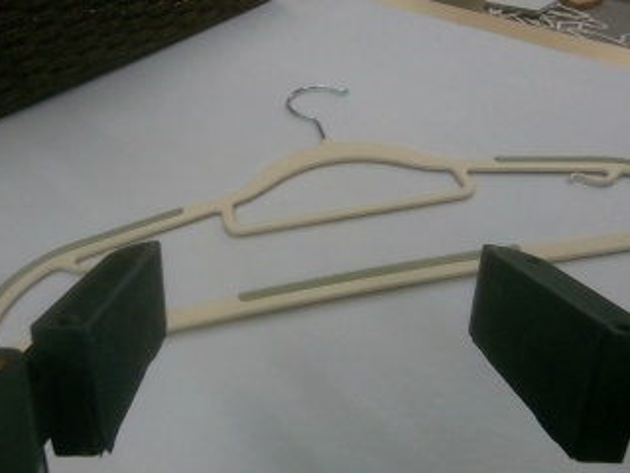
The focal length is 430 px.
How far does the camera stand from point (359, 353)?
19.8 cm

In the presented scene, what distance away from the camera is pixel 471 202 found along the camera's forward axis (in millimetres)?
267

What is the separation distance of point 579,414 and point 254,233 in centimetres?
19.5

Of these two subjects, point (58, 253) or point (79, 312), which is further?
point (58, 253)

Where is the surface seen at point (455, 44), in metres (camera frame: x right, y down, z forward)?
(0.130, -0.179, 0.410)

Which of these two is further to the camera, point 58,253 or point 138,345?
point 58,253

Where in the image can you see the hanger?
[335,162]

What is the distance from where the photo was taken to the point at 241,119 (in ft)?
1.07

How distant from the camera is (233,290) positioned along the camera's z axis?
0.22 m

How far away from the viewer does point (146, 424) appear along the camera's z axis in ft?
0.57

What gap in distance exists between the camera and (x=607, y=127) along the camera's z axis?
0.32 metres

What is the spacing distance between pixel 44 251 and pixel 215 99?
0.18m

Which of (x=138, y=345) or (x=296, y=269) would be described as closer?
(x=138, y=345)

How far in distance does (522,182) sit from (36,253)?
0.975 ft

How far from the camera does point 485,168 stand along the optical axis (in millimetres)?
285

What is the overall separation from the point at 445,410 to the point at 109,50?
1.246 ft

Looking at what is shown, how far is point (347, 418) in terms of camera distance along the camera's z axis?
17.9cm

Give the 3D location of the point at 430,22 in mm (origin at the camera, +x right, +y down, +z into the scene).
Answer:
(116, -217, 444)
